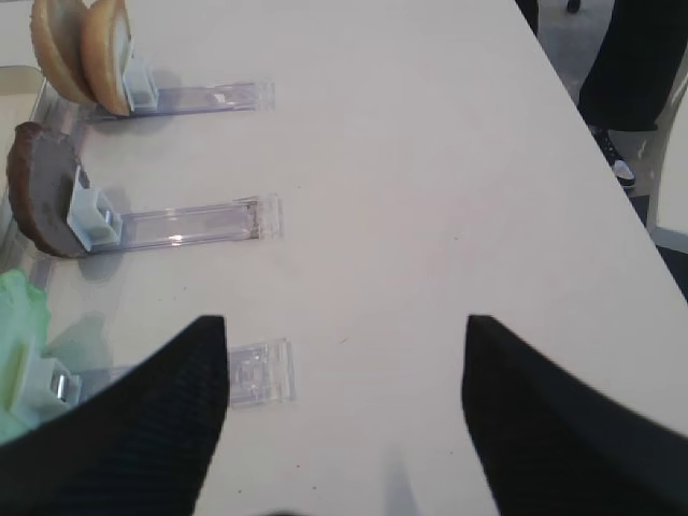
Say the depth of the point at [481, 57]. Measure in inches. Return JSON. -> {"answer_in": 19.3}
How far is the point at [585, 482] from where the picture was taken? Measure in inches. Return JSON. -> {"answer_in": 2.7}
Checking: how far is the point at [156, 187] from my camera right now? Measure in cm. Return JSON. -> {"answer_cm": 37.6}
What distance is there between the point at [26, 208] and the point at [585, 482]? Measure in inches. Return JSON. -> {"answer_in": 11.3}
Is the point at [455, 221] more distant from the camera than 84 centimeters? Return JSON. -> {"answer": false}
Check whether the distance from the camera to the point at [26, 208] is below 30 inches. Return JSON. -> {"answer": true}
